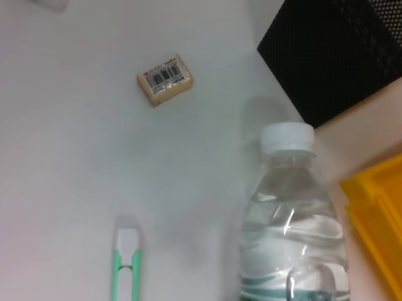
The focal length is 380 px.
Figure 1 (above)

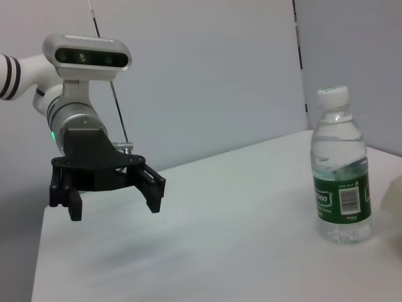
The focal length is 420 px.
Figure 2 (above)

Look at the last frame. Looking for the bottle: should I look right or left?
Right.
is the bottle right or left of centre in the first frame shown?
Right.
